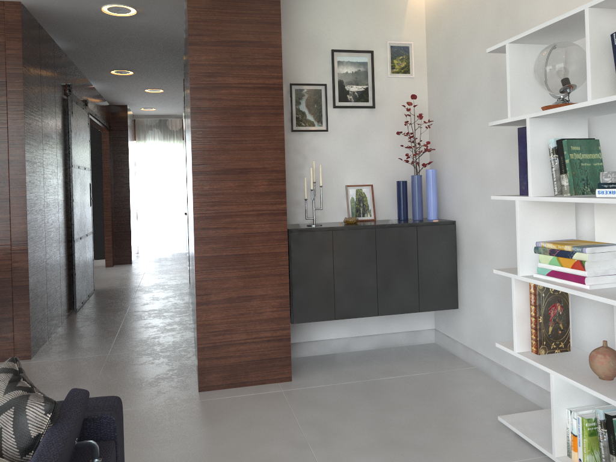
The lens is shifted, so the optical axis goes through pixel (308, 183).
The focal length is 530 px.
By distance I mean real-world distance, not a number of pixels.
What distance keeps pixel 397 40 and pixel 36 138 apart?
112 inches

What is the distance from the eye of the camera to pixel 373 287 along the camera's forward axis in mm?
3373

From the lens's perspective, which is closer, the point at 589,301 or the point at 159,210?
the point at 589,301

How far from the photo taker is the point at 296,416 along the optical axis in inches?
107

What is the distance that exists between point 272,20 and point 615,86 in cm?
193

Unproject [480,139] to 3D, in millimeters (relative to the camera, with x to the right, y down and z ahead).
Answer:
(1052, -266, 3231)

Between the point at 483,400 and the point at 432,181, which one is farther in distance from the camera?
the point at 432,181

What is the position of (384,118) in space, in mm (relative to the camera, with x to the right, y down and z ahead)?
(552, -467, 3827)

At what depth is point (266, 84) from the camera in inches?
125

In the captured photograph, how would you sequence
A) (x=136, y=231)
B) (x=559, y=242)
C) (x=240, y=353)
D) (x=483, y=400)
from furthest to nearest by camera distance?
(x=136, y=231)
(x=240, y=353)
(x=483, y=400)
(x=559, y=242)

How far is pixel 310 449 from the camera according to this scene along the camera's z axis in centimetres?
237

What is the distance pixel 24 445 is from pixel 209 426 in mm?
1492

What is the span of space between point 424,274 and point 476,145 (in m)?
0.89

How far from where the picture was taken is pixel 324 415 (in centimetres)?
272

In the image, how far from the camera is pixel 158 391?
310 cm

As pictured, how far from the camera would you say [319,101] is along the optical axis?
3.71m

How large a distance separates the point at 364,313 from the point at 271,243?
30.0 inches

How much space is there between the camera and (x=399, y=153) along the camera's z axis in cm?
385

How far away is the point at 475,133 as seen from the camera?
3.29 meters

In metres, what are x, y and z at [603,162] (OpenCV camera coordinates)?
(1.28, -0.09, 2.30)

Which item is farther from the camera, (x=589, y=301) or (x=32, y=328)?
(x=32, y=328)

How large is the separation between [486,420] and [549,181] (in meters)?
1.22

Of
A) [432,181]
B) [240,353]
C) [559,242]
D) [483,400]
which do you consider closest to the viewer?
[559,242]
